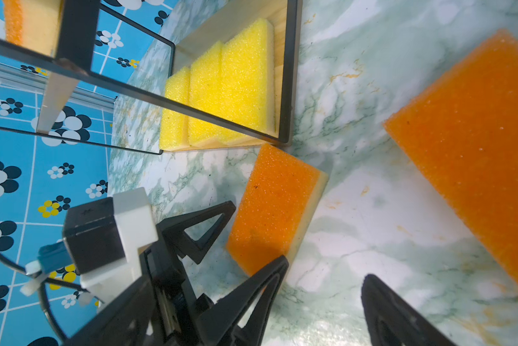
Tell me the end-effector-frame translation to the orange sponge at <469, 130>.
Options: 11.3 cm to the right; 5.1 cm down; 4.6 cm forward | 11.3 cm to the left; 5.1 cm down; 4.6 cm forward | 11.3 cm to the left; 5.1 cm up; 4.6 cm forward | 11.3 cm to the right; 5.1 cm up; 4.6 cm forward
11.3 cm to the right; 5.1 cm up; 4.6 cm forward
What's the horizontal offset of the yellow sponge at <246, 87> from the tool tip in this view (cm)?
0.7 cm to the left.
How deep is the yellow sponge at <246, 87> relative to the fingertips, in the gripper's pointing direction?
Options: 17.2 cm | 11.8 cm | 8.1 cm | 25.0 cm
17.2 cm
